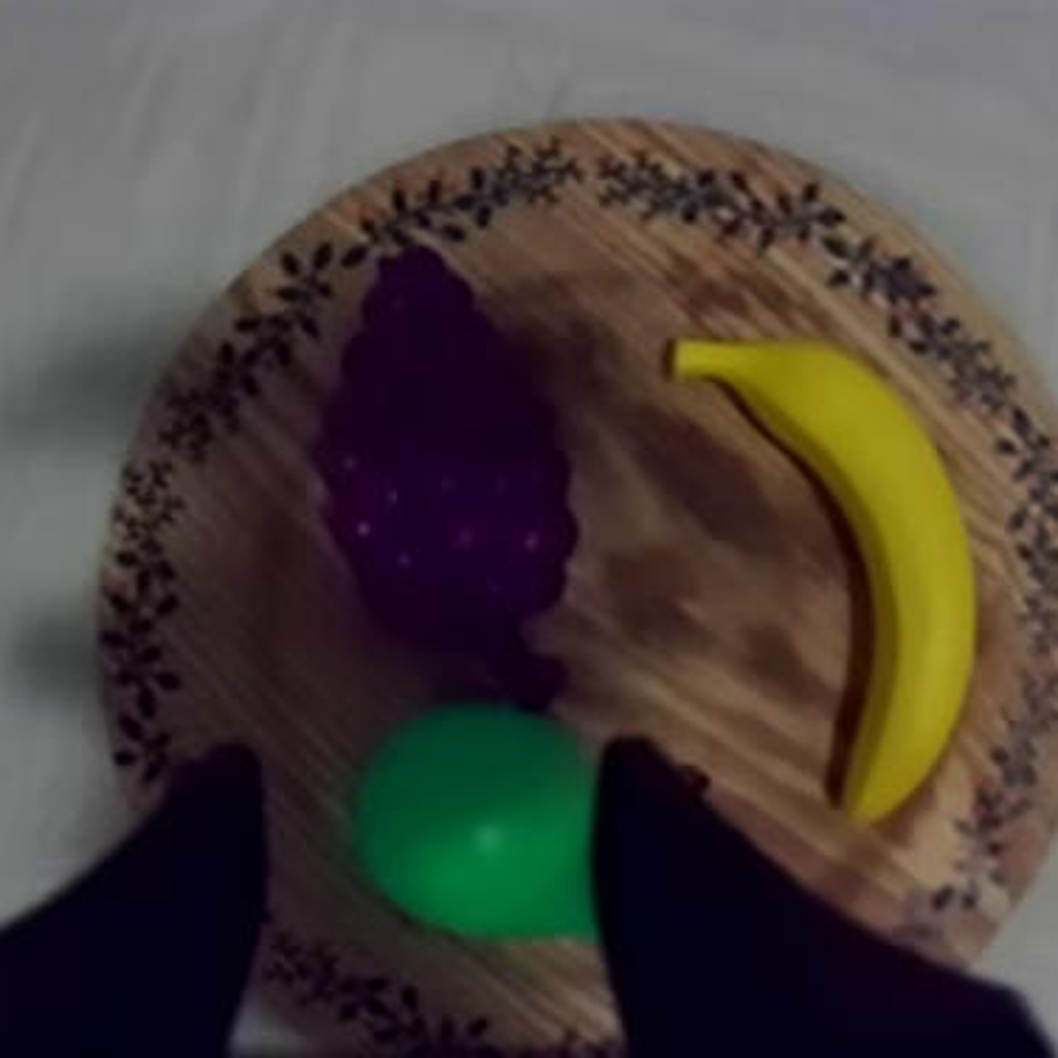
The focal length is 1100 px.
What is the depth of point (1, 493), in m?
0.32
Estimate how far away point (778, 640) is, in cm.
31.3
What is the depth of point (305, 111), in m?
0.33
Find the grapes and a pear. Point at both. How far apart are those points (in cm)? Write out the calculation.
Grapes: pixel (448, 479), depth ≈ 26.8 cm
Pear: pixel (482, 817), depth ≈ 25.6 cm
Offset in the image plane ≈ 8.1 cm
Depth offset = 26.8 - 25.6 = 1.2 cm
Total distance = sqrt(offset in the image plane^2 + depth offset^2) = sqrt(8.1^2 + 1.2^2) = 8.2 cm
